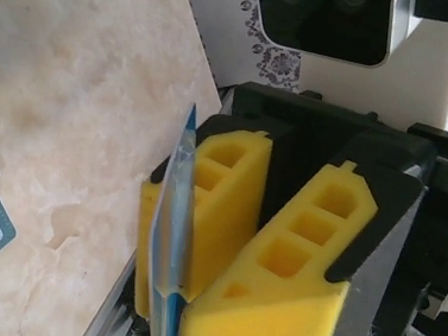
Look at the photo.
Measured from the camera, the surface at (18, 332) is 27 centimeters away.
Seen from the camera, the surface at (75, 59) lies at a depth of 36 centimeters.
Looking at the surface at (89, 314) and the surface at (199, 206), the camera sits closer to the surface at (199, 206).
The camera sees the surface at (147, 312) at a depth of 12 centimeters.
